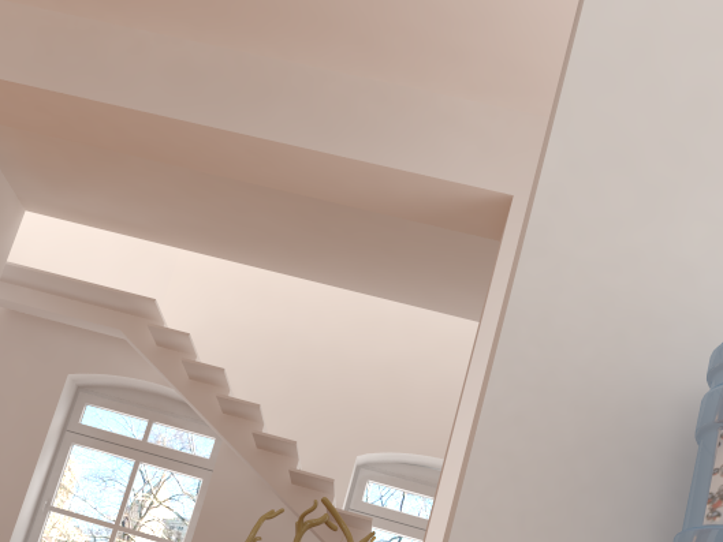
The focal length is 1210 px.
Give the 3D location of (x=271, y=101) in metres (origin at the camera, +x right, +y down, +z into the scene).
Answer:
(-0.41, -0.76, 5.48)

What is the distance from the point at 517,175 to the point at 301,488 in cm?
352

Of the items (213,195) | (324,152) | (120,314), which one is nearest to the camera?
(324,152)

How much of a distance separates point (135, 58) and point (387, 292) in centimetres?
288

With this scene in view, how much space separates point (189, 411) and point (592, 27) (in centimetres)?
704

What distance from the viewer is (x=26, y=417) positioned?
8965 mm

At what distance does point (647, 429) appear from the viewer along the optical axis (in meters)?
2.42

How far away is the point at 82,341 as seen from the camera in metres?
9.20

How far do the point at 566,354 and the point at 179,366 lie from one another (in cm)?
621

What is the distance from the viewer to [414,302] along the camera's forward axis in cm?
796

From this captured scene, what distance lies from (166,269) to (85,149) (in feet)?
8.18

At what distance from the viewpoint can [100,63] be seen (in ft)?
18.2

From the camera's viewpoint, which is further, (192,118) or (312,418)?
(312,418)

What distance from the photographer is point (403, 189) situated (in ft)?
18.1

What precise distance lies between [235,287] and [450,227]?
3.87 meters

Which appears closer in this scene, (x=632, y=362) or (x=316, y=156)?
(x=632, y=362)

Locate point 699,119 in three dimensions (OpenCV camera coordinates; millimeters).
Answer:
(704, -315, 2674)

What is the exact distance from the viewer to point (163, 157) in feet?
19.2

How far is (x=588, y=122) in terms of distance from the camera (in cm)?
267

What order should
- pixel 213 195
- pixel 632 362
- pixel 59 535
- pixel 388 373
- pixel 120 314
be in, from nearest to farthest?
1. pixel 632 362
2. pixel 213 195
3. pixel 120 314
4. pixel 388 373
5. pixel 59 535

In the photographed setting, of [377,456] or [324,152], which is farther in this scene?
[377,456]

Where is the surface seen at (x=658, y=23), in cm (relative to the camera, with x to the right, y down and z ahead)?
(64, -53, 276)

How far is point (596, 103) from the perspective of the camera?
8.82 feet
